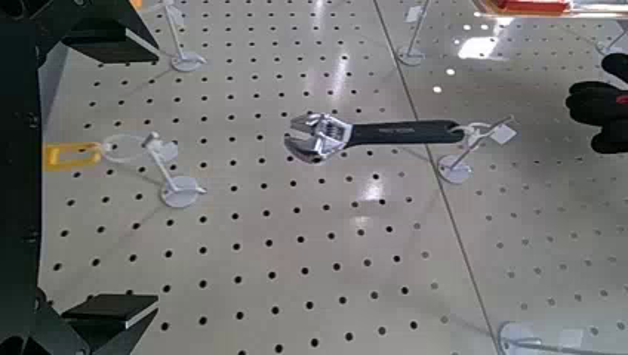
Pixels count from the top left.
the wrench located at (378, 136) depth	25.3 cm
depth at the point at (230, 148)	33.2 cm
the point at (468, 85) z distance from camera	41.8 cm
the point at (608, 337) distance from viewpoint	28.8 cm
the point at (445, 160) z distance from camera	35.5 cm
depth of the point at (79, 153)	31.2 cm
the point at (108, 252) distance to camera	27.2 cm
